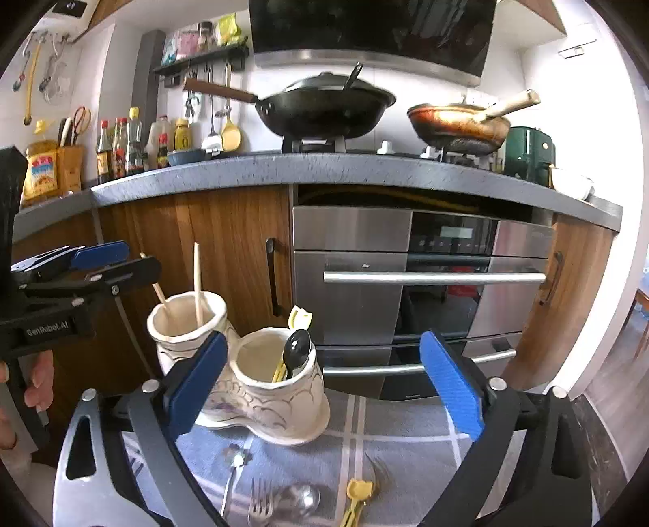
point (x=249, y=358)-to-point (x=179, y=198) depth gap: 0.161 m
point (x=239, y=208) distance to camera: 0.397 m
spatial distance point (x=179, y=198) to point (x=321, y=85): 0.370 m
measured depth of point (x=330, y=190): 0.440 m
point (x=330, y=190) / point (x=263, y=427) distance: 0.386 m
point (x=263, y=427) camera depth: 0.208 m
point (x=321, y=85) farther than point (x=382, y=418) by: 0.170 m
